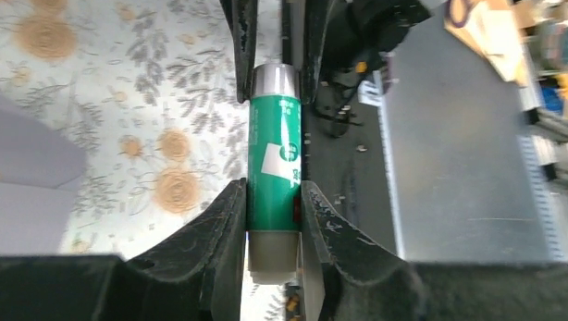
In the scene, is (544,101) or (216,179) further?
(544,101)

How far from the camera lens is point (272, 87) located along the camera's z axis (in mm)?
142

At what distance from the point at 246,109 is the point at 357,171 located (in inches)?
5.92

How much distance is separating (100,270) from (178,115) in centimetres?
35.1

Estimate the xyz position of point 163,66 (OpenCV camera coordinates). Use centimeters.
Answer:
(-11.8, -9.2, 38.2)

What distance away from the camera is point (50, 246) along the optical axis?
0.287m

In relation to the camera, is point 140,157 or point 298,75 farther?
point 140,157

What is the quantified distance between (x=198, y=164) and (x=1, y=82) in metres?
0.169

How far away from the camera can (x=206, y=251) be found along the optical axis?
0.083m

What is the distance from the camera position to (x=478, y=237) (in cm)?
55.4

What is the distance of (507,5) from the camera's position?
80.6 centimetres

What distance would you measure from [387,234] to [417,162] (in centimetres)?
12.5

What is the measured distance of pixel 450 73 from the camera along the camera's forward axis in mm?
656

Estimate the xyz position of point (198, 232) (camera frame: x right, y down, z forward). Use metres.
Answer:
(-0.020, 0.017, 0.094)

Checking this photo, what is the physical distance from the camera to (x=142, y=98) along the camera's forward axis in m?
0.360

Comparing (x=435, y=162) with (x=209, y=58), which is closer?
(x=209, y=58)

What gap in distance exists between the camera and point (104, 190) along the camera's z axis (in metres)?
0.319

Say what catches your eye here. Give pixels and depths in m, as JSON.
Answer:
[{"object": "green glue stick", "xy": [274, 156], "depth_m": 0.137}]
